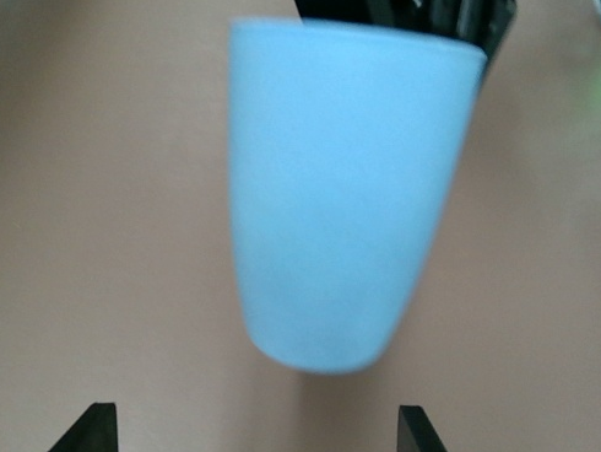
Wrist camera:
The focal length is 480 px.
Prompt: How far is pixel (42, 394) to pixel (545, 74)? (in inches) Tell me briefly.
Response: About 30.1 inches, straight-line.

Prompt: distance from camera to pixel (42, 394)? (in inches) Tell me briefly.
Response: I'd say 16.0 inches.

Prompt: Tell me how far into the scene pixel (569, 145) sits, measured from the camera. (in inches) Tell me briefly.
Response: 25.7 inches or so.

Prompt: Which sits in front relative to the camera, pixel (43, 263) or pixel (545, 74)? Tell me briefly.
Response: Pixel (43, 263) is nearer.

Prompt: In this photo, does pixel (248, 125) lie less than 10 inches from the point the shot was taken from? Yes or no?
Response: yes

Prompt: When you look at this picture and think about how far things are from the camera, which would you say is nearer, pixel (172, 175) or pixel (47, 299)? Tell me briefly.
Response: Pretty sure it's pixel (47, 299).

